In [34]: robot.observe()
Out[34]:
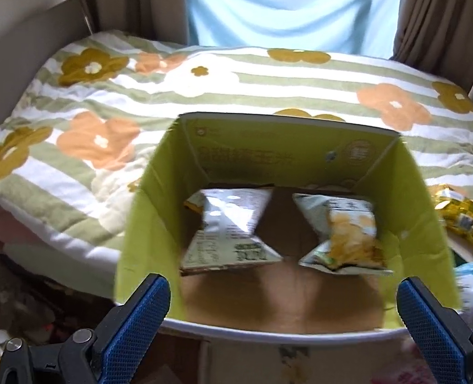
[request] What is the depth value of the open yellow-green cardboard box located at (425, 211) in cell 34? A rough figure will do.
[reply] around 268 millimeters
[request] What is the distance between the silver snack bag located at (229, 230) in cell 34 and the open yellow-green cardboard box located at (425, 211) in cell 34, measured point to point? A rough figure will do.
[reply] around 225 millimeters
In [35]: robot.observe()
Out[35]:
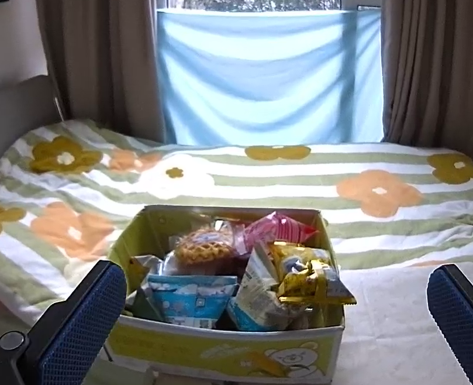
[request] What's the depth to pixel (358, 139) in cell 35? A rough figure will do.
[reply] around 1704 millimeters
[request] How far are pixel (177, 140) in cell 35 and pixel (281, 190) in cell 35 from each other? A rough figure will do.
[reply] around 715 millimeters
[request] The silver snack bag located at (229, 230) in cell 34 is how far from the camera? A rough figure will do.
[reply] around 299 millimeters
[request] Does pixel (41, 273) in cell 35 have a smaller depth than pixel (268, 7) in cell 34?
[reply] yep
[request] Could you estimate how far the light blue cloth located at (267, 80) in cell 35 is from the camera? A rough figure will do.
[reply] around 1626 millimeters
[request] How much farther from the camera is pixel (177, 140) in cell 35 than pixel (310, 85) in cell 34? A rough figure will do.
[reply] 783 millimeters
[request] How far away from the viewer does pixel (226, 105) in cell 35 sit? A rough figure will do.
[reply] around 1680 millimeters
